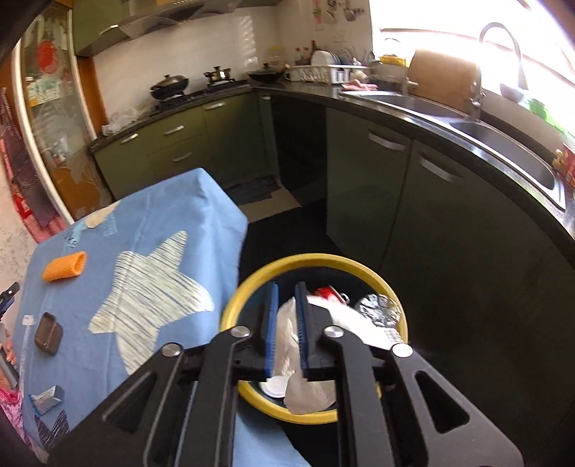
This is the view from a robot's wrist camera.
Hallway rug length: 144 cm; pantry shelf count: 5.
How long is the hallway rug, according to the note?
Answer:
144 cm
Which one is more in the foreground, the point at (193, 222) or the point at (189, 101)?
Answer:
point at (193, 222)
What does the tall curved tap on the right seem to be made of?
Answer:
Shiny metal
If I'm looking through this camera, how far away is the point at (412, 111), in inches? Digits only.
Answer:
18
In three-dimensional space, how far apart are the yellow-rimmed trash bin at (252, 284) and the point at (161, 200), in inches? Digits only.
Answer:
10
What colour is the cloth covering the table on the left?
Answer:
The tablecloth is mostly blue.
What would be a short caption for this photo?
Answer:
Robot gripper in a home kitchen
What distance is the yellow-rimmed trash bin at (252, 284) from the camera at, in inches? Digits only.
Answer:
12
